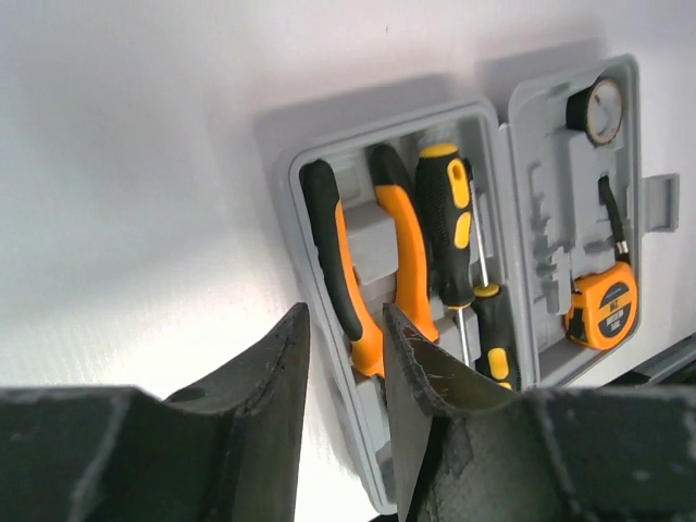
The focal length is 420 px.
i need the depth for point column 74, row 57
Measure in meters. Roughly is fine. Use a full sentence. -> Point column 74, row 57 sits 0.14 m from the camera.
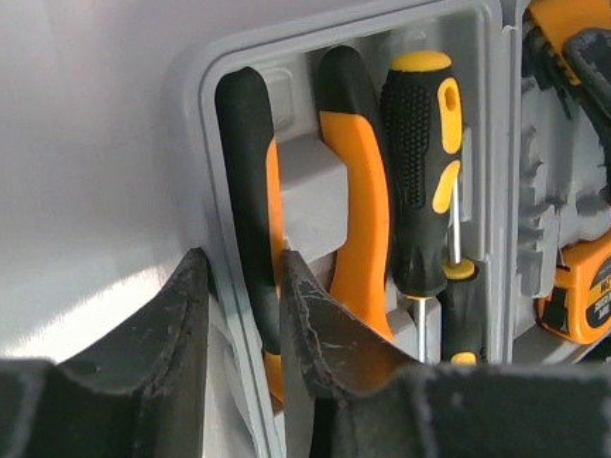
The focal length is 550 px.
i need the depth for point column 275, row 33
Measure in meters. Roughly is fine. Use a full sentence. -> Point column 275, row 33 sits 0.13 m from the camera.
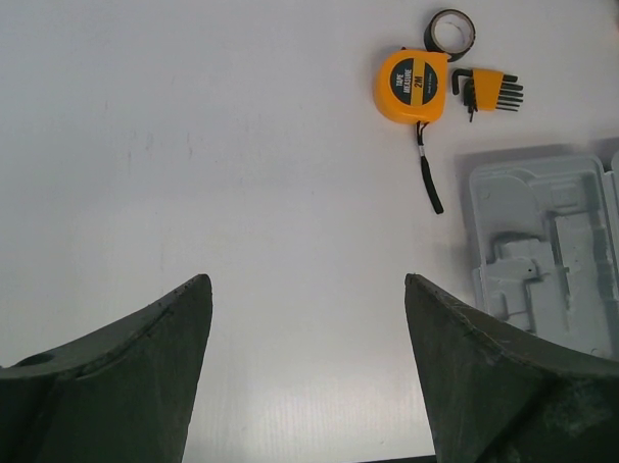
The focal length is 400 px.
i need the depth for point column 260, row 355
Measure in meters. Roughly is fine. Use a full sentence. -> Point column 260, row 355 sits 0.32 m from the camera.
